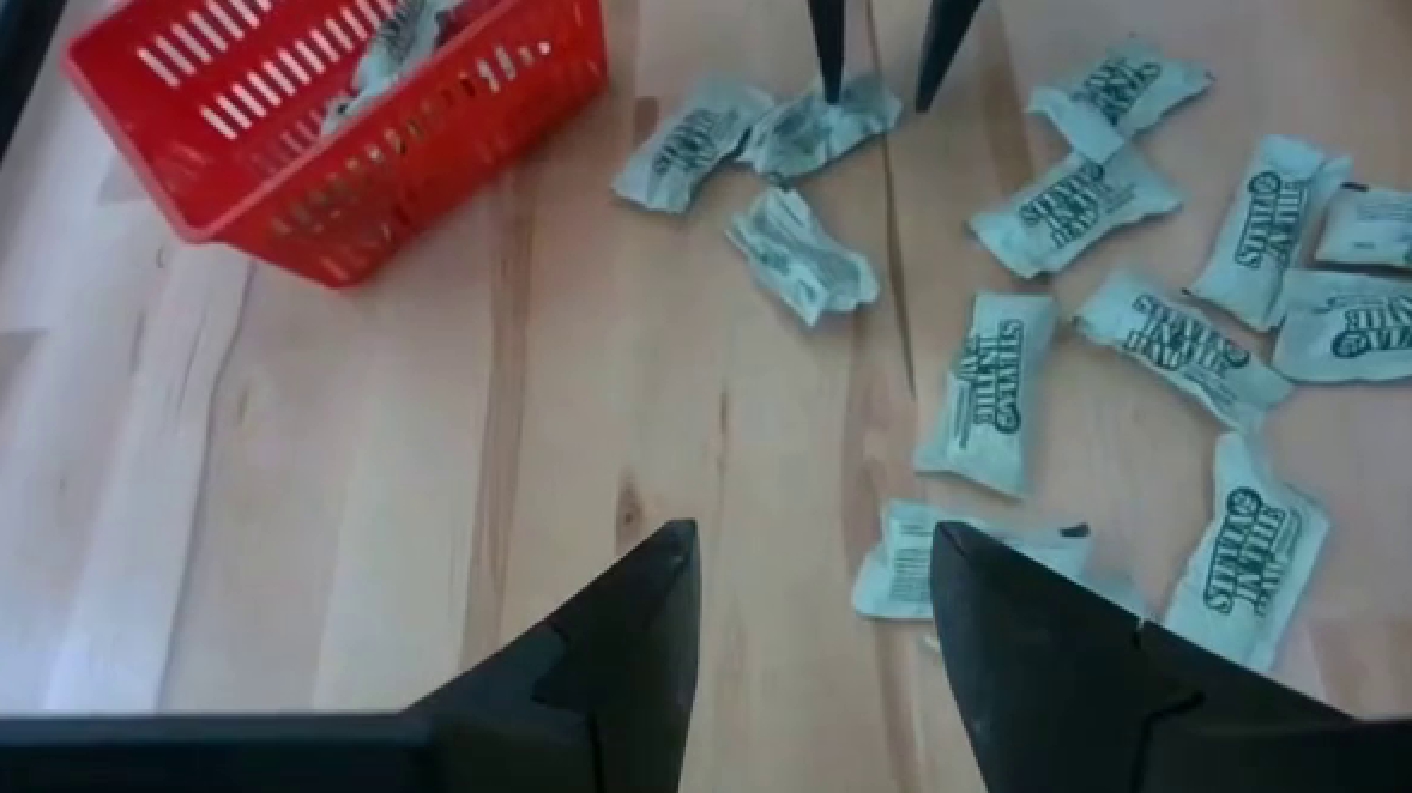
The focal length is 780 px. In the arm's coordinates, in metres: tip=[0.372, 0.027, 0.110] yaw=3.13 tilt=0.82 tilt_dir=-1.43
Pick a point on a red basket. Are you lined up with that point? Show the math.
Red basket: pixel (209, 68)
Going straight down, the gripper lands at: (851, 666)
Gap right in the picture ≈ -0.212 m
Gap up in the picture ≈ 0.203 m
Picture right, in the arm's axes = (cos(yaw), sin(yaw)) = (cos(3.13), sin(3.13)) = (-1.000, 0.012)
Picture up, in the arm's axes = (-sin(yaw), cos(yaw)) = (-0.012, -1.000)
Move = gap right * picture right + gap up * picture up = -0.212 * (-1.000, 0.012) + 0.203 * (-0.012, -1.000) = (0.210, -0.206) m
Goal = tip + move = (0.372, 0.027) + (0.210, -0.206) = (0.582, -0.179) m
Length of the move = sqrt(0.210^2 + (-0.206)^2) = 0.294 m
Lined up (within 0.02 m)? 0.294 >= 0.02, so no
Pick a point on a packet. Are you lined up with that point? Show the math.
Packet: pixel (1250, 568)
Going straight down, the gripper lands at: (851, 666)
Gap right in the picture ≈ 0.098 m
Gap up in the picture ≈ 0.018 m
Picture right, in the arm's axes = (cos(yaw), sin(yaw)) = (cos(3.13), sin(3.13)) = (-1.000, 0.012)
Picture up, in the arm's axes = (-sin(yaw), cos(yaw)) = (-0.012, -1.000)
Move = gap right * picture right + gap up * picture up = 0.098 * (-1.000, 0.012) + 0.018 * (-0.012, -1.000) = (-0.098, -0.017) m
Goal = tip + move = (0.372, 0.027) + (-0.098, -0.017) = (0.274, 0.010) m
Length of the move = sqrt((-0.098)^2 + (-0.017)^2) = 0.099 m
Lined up (within 0.02 m)? 0.099 >= 0.02, so no
